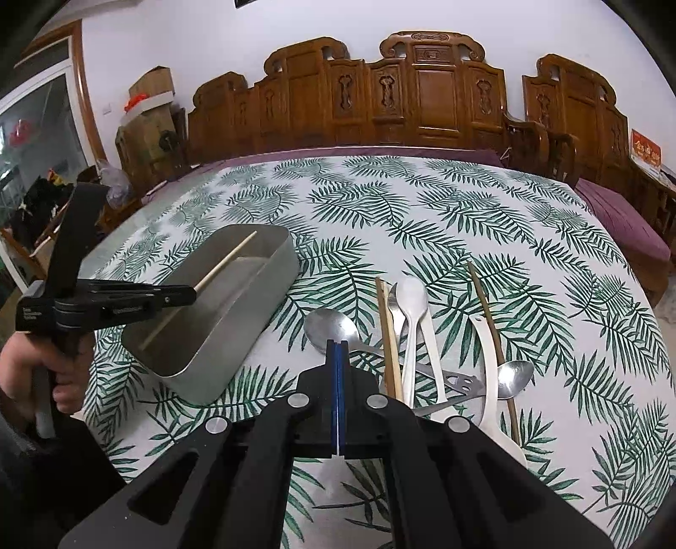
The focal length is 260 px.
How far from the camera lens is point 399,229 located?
1.153 ft

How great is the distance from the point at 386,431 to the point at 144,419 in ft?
0.820

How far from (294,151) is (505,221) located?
1184 mm

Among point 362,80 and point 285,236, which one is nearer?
point 285,236

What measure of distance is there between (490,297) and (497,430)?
0.145 metres

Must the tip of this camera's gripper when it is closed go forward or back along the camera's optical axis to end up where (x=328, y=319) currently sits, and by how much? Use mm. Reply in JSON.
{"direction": "forward", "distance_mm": 99}

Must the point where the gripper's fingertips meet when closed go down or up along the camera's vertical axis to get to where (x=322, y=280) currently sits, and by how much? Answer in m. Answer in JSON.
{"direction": "up", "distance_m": 0.042}

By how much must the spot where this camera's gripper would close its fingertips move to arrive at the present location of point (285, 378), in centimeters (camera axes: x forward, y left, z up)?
(8.0, 4.4, -4.3)

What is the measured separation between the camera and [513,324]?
209 millimetres

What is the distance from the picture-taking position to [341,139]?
3.997ft

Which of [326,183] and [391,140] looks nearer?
[326,183]

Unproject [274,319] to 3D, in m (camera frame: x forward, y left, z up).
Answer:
(0.262, 0.064, -0.035)

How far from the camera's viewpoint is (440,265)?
286mm

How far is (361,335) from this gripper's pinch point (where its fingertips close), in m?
0.106

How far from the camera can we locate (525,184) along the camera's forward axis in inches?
17.42

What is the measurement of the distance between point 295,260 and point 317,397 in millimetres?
224

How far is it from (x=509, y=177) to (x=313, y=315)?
22.38 inches

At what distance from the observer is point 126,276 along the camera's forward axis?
387 millimetres

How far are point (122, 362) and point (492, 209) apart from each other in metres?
0.594

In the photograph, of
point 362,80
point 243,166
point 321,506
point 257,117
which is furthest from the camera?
point 257,117

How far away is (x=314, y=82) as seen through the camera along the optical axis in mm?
1098

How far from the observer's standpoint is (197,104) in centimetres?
138.5

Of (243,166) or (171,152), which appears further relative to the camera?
(171,152)

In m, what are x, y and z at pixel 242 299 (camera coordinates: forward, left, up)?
(0.214, 0.081, -0.012)

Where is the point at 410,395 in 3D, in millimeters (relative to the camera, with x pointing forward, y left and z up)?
(175, -55, -82)

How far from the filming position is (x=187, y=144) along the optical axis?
1601 mm

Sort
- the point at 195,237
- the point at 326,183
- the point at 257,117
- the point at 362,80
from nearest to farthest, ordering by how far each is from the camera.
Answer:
the point at 195,237
the point at 326,183
the point at 362,80
the point at 257,117
